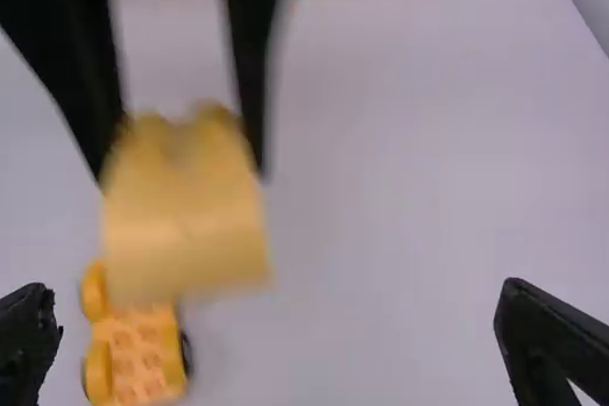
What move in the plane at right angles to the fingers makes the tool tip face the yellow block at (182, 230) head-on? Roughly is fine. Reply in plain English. 2 cm left and 2 cm up should do it.
